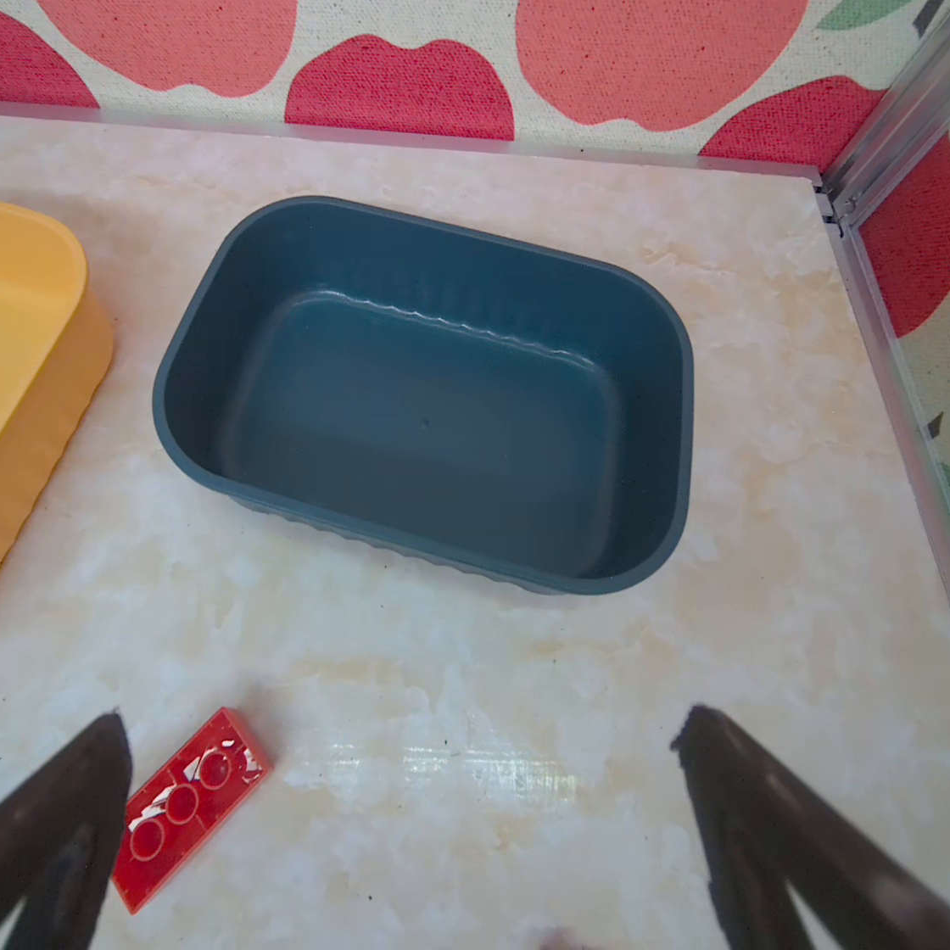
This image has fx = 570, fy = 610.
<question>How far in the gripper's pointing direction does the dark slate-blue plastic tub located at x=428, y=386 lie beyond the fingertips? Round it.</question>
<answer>Around 24 centimetres forward.</answer>
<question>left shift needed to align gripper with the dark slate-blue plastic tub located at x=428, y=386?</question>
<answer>no</answer>
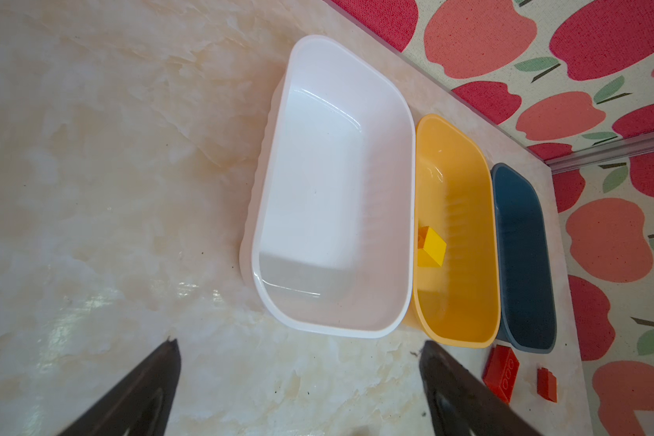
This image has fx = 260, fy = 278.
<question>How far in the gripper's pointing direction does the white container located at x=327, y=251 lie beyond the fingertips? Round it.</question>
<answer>Around 17 centimetres forward.</answer>
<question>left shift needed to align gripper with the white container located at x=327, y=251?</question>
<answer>no</answer>
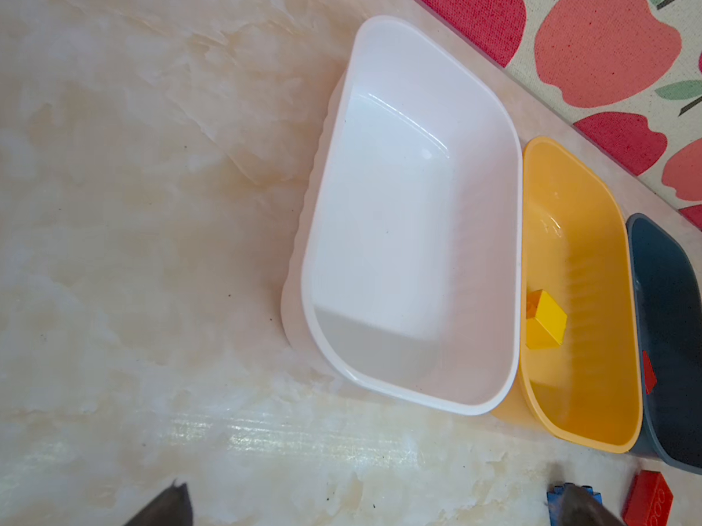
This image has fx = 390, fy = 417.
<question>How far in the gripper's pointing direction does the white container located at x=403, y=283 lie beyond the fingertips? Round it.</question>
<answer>Around 21 centimetres forward.</answer>
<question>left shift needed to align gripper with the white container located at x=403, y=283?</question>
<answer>no</answer>
